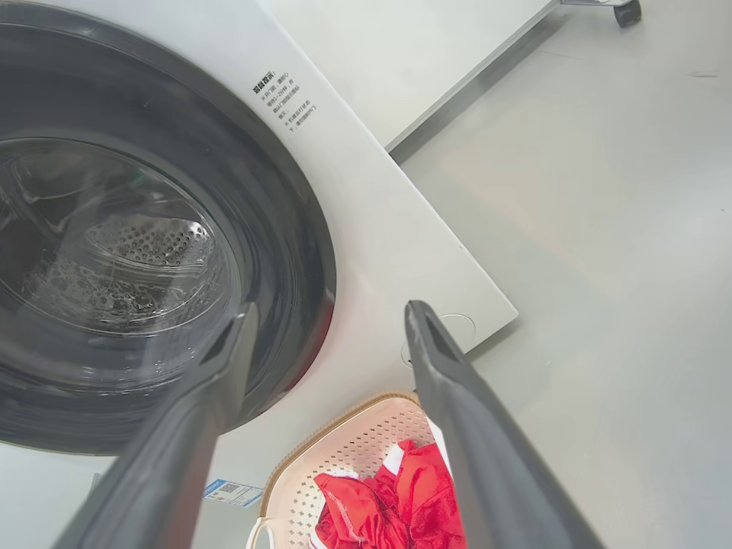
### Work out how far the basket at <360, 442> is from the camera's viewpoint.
502 mm

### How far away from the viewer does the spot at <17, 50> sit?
246 mm

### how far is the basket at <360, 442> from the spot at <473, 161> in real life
681 mm

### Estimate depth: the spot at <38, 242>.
367 mm

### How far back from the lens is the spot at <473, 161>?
903 mm

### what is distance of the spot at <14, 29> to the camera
239 mm

